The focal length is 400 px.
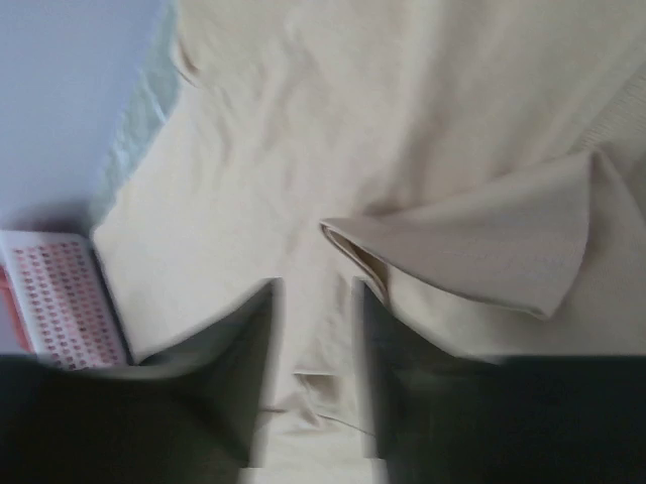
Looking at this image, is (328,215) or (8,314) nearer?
(328,215)

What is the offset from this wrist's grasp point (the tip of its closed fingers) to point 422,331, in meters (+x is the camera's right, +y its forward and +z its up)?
(0.047, 0.032, -0.023)

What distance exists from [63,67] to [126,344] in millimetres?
411

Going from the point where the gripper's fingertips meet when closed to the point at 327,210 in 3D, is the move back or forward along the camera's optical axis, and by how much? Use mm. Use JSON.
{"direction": "forward", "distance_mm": 60}

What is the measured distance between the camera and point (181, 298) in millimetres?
384

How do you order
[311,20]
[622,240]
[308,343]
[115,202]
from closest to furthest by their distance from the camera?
1. [622,240]
2. [311,20]
3. [308,343]
4. [115,202]

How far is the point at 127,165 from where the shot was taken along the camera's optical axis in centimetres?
41.1

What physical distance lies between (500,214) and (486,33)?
2.43 inches

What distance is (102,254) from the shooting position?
0.561 metres

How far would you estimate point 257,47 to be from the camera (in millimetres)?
219

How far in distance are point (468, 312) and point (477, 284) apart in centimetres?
1.8

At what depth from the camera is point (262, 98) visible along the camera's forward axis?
0.226 m

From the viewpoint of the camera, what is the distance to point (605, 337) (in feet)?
0.422

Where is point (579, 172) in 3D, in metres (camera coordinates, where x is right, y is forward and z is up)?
(0.076, 0.119, 0.020)

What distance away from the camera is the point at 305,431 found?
0.899 feet

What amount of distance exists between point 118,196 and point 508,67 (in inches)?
17.36

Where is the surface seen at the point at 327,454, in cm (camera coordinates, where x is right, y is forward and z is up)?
(-0.2, 26.1, -14.2)

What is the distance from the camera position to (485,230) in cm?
14.4

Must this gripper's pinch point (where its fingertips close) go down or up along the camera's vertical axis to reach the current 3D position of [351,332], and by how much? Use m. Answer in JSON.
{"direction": "down", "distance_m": 0.032}

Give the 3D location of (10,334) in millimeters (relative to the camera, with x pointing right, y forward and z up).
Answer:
(-563, 688, -166)

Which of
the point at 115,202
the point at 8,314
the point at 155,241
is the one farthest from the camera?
the point at 8,314

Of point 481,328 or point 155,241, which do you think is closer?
point 481,328

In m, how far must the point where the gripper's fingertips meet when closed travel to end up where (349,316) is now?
0.072

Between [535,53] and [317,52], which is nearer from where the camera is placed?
[535,53]

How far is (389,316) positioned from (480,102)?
8.7 centimetres

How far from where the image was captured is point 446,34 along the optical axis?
0.470ft

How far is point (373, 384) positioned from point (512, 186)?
3.25 inches
